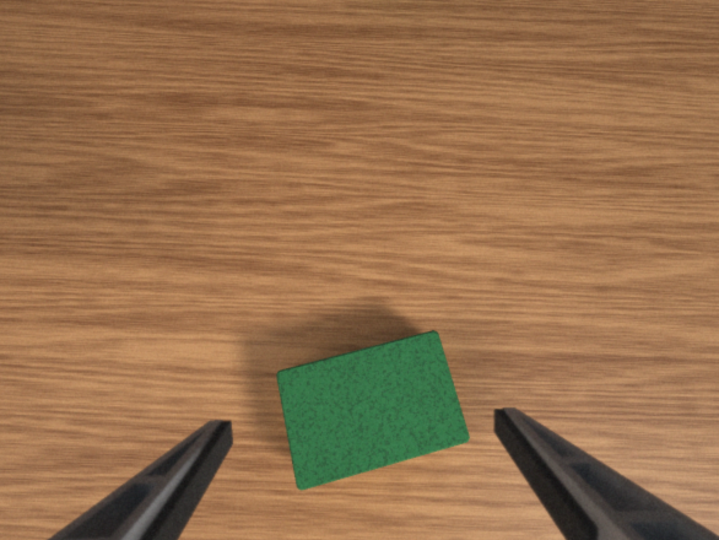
Query: How far is the surface at [122, 93] from where the picture was taken?
Result: about 26.9 centimetres
Query: I need to know which of the surface at [611, 95] and the surface at [448, 459] is farther from the camera.
Result: the surface at [611, 95]
Query: Is the gap between the camera and the sponge seen at [369, 409] smaller than 10 centimetres? Write 1 for yes and 0 for no.
Result: 0
Query: Distance of the surface at [614, 50] relative to the sponge seen at [369, 409]?
Result: about 33.3 centimetres
Query: How far is it from the surface at [611, 95] over to the surface at [448, 459]?
Result: about 29.2 centimetres
